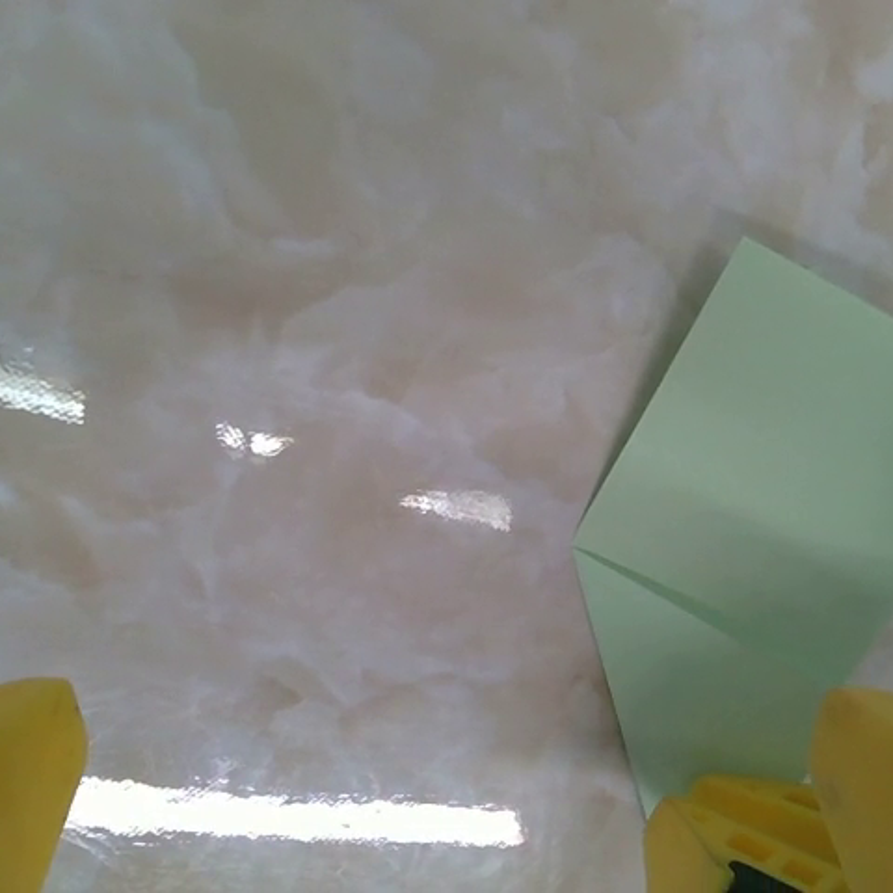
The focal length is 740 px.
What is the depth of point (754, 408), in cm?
21.4
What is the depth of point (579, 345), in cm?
20.0
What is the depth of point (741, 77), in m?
0.209
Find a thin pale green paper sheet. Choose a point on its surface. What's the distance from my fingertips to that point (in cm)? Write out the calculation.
Where the fingertips would meet: at (448, 719), depth ≈ 9.4 cm
Thin pale green paper sheet: at (812, 445), depth ≈ 21.6 cm
Ahead = object depth − fingertip depth = 21.6 − 9.4 = 12.2 cm
Right of the fingertips ≈ 10.9 cm
Down from the fingertips ≈ -3.6 cm
Straight-line distance = √(ahead² + right² + down²) = √(12.2² + 10.9² + (-3.6)²) = 16.8 cm
